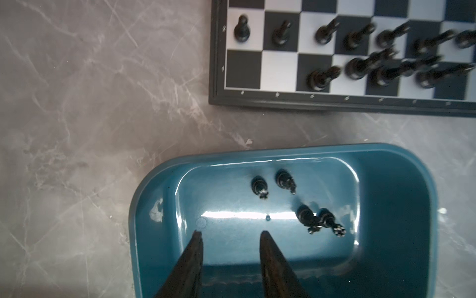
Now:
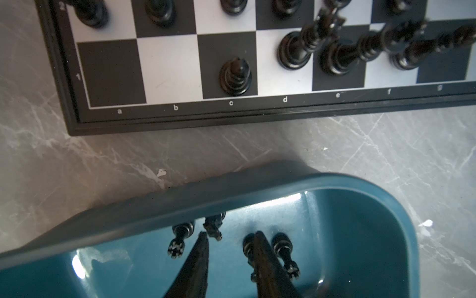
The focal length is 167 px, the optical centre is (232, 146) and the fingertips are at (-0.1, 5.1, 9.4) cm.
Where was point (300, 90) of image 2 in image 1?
[357, 93]
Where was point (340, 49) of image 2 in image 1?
[387, 69]
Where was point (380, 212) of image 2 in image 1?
[415, 176]
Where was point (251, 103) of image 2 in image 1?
[325, 98]
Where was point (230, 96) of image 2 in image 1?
[312, 91]
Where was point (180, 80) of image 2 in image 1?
[283, 78]
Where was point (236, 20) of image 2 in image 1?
[322, 48]
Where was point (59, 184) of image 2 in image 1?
[177, 140]
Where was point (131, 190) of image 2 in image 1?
[226, 151]
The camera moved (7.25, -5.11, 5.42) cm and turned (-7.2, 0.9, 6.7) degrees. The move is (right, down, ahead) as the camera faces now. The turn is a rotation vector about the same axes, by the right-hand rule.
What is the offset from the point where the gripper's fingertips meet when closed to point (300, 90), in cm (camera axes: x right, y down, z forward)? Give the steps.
In image 1: (357, 93)
Lens distortion: small
With the camera's turn undone = (357, 93) rotated by (7.2, -0.9, -6.7) degrees = (351, 55)
Shift in x = 351 - 300 = 51 px
Pixels from centre = 351 - 232 = 119 px
Depth = (focal length * move right - pixels from centre * move ahead) / shift = (167 * 7.25 - 119 * 5.42) / 51 = (1210.75 - 644.98) / 51 = 565.77 / 51 = 11.1 cm
Right of the camera: about 4.6 cm
Down from the camera: about -3.5 cm
From the fingertips = (right, down, depth) - fingertips = (4.6, -3.5, 11.1) - (-0.1, 5.1, 9.4) = (4.7, -8.6, 1.7) cm
Is that point where the fingertips would close? no
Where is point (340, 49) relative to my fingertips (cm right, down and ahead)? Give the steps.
In image 1: (387, 69)
Lens distortion: small
With the camera's turn undone = (387, 69) rotated by (7.2, -0.9, -6.7) degrees = (382, 24)
Shift in x = 382 - 340 = 42 px
Pixels from centre = 382 - 232 = 150 px
Depth = (focal length * move right - pixels from centre * move ahead) / shift = (167 * 7.25 - 150 * 5.42) / 42 = (1210.75 - 813) / 42 = 397.75 / 42 = 9.5 cm
Right of the camera: about 6.2 cm
Down from the camera: about -5.1 cm
From the fingertips = (right, down, depth) - fingertips = (6.2, -5.1, 9.5) - (-0.1, 5.1, 9.4) = (6.3, -10.2, 0.1) cm
Is that point where the fingertips would close? no
